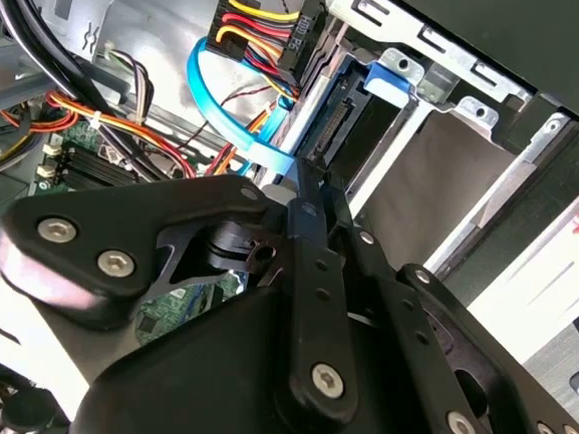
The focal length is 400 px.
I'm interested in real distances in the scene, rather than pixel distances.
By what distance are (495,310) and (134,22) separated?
41.7 centimetres

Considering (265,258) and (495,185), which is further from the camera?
(495,185)

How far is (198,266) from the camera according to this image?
11.1 centimetres

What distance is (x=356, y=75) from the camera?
0.151m

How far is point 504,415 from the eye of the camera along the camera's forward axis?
0.274 feet

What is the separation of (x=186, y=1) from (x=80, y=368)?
0.902 ft

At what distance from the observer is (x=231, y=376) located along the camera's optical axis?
0.217ft

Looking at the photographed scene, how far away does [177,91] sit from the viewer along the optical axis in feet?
0.999

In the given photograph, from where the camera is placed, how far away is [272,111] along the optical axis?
0.763 ft

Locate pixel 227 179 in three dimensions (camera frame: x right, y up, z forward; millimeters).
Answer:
(-18, 11, 114)

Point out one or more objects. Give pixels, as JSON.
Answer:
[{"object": "light blue ribbon cable", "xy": [228, 115]}]

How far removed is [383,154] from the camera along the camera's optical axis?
165 millimetres

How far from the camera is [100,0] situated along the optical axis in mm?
221

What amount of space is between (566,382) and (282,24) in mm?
2111

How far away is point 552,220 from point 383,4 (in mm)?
104

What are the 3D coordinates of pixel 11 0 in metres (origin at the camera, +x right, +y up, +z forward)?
(-0.115, 0.090, 0.161)

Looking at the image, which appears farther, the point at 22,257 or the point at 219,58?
the point at 219,58

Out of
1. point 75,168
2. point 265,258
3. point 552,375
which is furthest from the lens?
point 552,375
